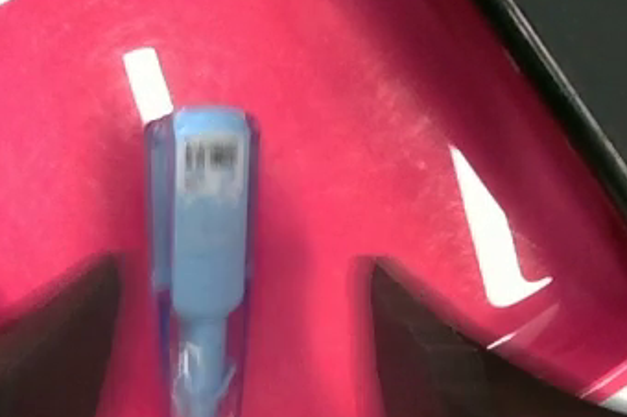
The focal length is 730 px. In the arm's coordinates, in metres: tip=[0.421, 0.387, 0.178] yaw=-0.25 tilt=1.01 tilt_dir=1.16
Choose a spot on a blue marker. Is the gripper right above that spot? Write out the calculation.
Blue marker: at (205, 235)
Going straight down, the gripper lands at: (225, 269)
Offset right in the picture ~ -0.005 m
Offset up in the picture ~ 0.008 m
Picture right, in the arm's axes = (cos(yaw), sin(yaw)) = (cos(-0.25), sin(-0.25)) = (0.969, -0.247)
Picture up, in the arm's axes = (-sin(yaw), cos(yaw)) = (0.247, 0.969)
Move = offset right * picture right + offset up * picture up = -0.005 * (0.969, -0.247) + 0.008 * (0.247, 0.969) = (-0.003, 0.009) m
Goal = tip + move = (0.421, 0.387) + (-0.003, 0.009) = (0.418, 0.396) m
Distance to move = sqrt((-0.003)**2 + 0.009**2) = 0.009 m
Lined up (within 0.02 m)? 0.009 < 0.02, so yes
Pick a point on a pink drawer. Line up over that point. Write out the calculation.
Pink drawer: at (421, 106)
Going straight down, the gripper lands at: (225, 269)
Offset right in the picture ~ 0.046 m
Offset up in the picture ~ 0.040 m
Picture right, in the arm's axes = (cos(yaw), sin(yaw)) = (cos(-0.25), sin(-0.25)) = (0.969, -0.247)
Picture up, in the arm's axes = (-sin(yaw), cos(yaw)) = (0.247, 0.969)
Move = offset right * picture right + offset up * picture up = 0.046 * (0.969, -0.247) + 0.040 * (0.247, 0.969) = (0.054, 0.027) m
Goal = tip + move = (0.421, 0.387) + (0.054, 0.027) = (0.475, 0.414) m
Distance to move = sqrt(0.054**2 + 0.027**2) = 0.060 m
Lined up before the move (within 0.02 m)? 0.060 >= 0.02, so no
